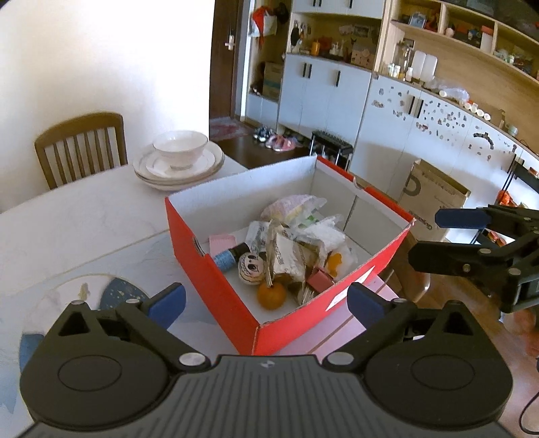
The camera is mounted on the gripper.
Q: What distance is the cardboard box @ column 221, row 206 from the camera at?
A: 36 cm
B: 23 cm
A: A
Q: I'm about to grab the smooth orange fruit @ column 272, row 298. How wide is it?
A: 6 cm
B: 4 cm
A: B
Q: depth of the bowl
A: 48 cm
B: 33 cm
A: A
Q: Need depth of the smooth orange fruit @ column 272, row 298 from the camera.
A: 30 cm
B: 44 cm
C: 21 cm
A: A
